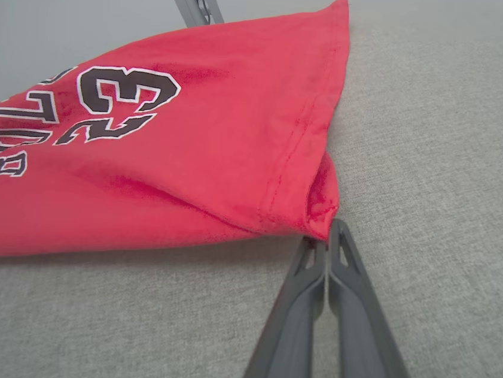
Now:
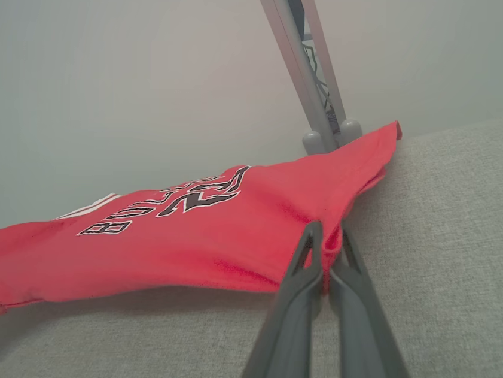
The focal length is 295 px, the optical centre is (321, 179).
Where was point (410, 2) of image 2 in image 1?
out of view
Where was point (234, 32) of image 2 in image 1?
out of view
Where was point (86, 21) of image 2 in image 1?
out of view
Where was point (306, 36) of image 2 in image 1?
out of view
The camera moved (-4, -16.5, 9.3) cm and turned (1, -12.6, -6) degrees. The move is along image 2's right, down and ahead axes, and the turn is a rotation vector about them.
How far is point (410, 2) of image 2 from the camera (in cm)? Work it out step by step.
Same point in image 1: out of view, so can't triangulate
Depth ≈ 40.4 cm
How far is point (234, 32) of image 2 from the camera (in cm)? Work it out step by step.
Same point in image 1: out of view, so can't triangulate
Depth ≈ 44.3 cm
